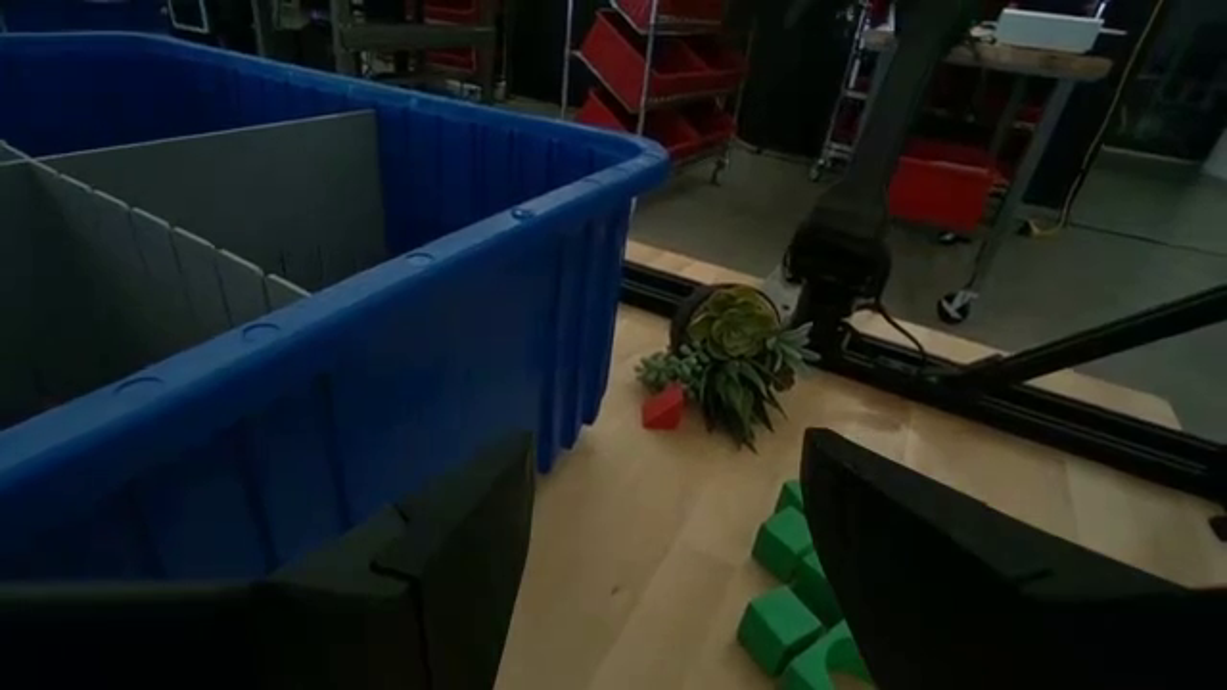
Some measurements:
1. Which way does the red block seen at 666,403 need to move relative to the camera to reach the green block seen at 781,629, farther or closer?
closer
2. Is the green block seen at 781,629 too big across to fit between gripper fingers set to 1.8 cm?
yes
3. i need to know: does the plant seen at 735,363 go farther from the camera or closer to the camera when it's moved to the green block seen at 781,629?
closer
